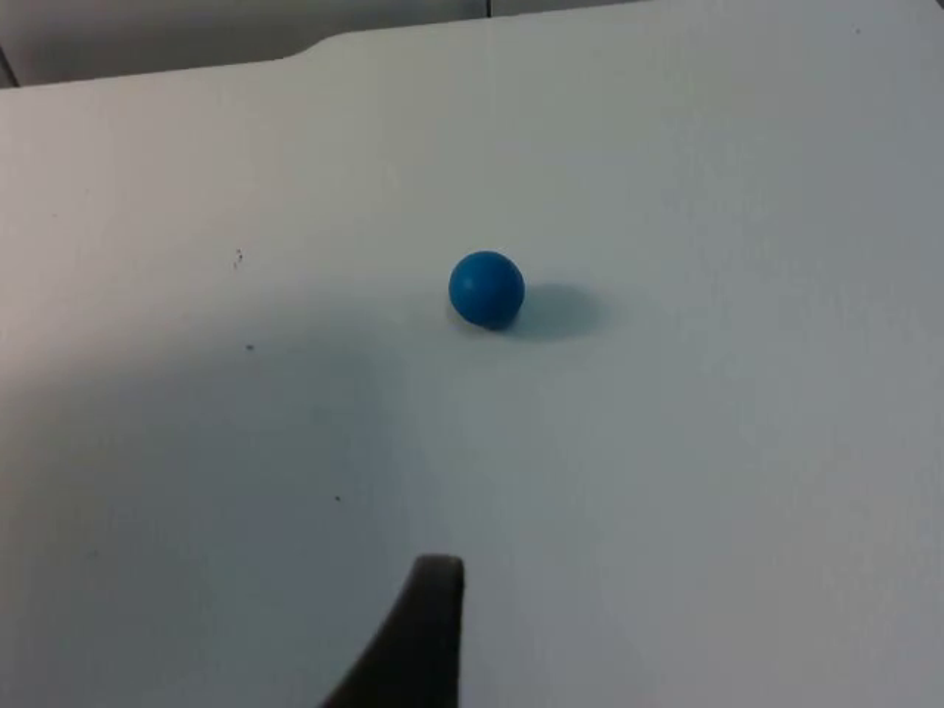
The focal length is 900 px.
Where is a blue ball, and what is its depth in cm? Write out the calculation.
Location: (487, 286)
Endpoints: (450, 275), (523, 302)
Apparent size = sqrt((523 - 450)**2 + (302 - 275)**2) = 78 px
Physical size ~ 4.4 cm
Depth = focal length * physical size / apparent size = 900 * 4.4 / 78 = 50.8 cm
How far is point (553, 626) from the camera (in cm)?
41.1
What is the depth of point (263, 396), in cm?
50.5
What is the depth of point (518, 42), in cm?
71.5
